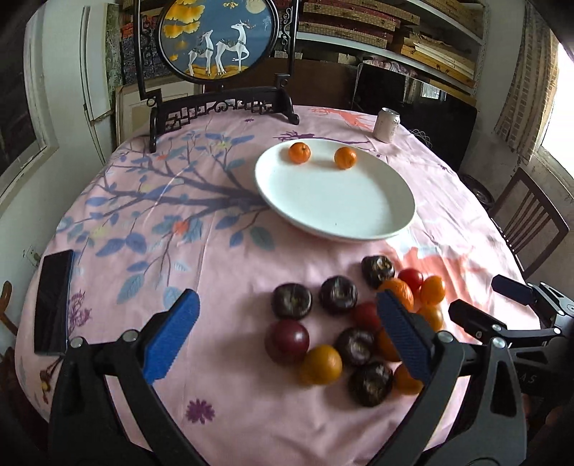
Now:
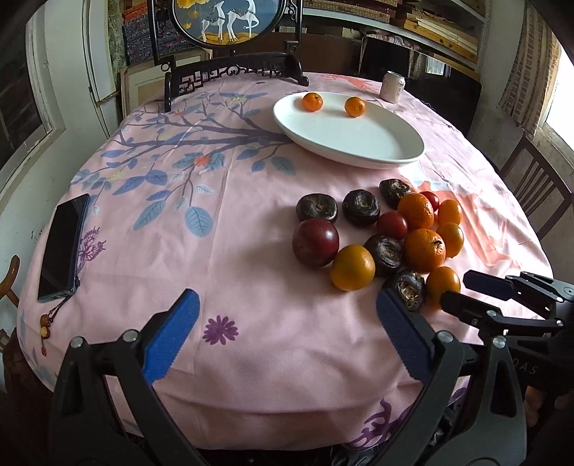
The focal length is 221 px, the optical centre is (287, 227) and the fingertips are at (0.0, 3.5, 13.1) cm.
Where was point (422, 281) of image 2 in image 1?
[390, 373]
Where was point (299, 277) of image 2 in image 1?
[269, 371]
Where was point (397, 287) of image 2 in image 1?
[363, 383]
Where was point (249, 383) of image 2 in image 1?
[223, 457]
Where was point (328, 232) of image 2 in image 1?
[298, 334]
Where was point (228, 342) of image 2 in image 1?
[207, 422]
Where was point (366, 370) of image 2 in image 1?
[324, 454]
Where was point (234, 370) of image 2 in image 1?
[211, 445]
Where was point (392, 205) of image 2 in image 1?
[373, 285]
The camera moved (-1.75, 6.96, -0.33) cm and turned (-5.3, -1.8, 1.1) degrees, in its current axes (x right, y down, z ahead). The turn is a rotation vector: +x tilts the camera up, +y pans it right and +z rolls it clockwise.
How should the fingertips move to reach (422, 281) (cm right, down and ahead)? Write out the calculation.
In image 1: (390, 373)
Lens distortion: too large to triangulate
Depth ≈ 16.0 cm
Right of the camera ≈ 11.6 cm
Down from the camera ≈ 4.6 cm
Offset = (right, down, depth) - fingertips = (11.6, 4.6, 16.0) - (0.0, 3.5, 13.1) = (11.6, 1.1, 2.9) cm
Is that point where the fingertips would close? no
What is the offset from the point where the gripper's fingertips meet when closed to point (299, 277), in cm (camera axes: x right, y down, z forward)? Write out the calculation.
In image 1: (269, 371)
Lens distortion: too large to triangulate
Depth ≈ 18.1 cm
Right of the camera = (x - centre x) · depth / focal length = (299 - 287) · 18.1 / 221 = 1.0 cm
Down from the camera = (y - centre y) · depth / focal length = (277 - 227) · 18.1 / 221 = 4.1 cm
Offset = (right, down, depth) - fingertips = (1.0, 4.1, 18.1) - (0.0, 3.5, 13.1) = (1.0, 0.6, 5.0) cm
Is that point where the fingertips would close? no
